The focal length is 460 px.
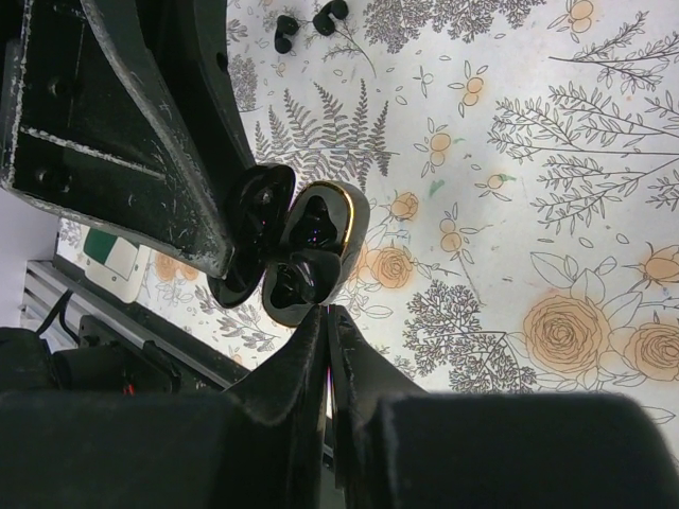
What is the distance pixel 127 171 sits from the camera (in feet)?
0.491

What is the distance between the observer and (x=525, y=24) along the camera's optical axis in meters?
0.251

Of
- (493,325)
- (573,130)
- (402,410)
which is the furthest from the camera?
(493,325)

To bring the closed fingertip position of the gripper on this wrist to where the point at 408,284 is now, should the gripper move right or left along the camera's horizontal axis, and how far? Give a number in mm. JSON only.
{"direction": "right", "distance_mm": 47}

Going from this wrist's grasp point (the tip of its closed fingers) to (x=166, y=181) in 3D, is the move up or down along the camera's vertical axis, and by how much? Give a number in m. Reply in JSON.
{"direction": "up", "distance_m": 0.043}

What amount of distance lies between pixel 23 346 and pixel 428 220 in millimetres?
363

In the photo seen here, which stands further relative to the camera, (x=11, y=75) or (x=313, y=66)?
(x=313, y=66)

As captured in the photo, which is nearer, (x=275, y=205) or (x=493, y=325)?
(x=275, y=205)

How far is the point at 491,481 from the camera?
0.099 feet

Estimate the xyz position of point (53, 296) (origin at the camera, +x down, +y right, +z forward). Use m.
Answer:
(0.057, -0.387, 0.608)

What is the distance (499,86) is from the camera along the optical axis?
0.258 m

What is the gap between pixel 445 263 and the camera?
274 millimetres

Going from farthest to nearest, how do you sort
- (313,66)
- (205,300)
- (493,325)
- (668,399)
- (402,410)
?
(205,300) > (313,66) > (493,325) > (668,399) > (402,410)

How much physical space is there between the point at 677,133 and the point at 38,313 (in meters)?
0.737

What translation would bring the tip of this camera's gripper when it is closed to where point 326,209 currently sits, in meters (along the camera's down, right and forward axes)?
(-0.035, -0.001, 0.002)

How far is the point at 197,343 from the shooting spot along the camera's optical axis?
1.366ft

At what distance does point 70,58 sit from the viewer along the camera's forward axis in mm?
146

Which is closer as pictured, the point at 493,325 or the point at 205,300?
the point at 493,325

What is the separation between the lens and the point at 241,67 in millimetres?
391

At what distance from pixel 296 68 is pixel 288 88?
0.64 inches

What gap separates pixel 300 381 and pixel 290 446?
0.078 ft

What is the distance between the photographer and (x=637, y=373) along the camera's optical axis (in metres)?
0.214

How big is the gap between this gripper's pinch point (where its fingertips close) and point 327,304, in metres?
0.009

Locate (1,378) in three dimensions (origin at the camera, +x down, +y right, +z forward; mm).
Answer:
(101, -275, 363)

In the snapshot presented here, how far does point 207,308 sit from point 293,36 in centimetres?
23.8

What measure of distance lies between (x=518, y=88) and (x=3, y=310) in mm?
743

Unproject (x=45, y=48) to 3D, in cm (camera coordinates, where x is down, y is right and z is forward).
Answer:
(-6.4, -9.2, 14.1)
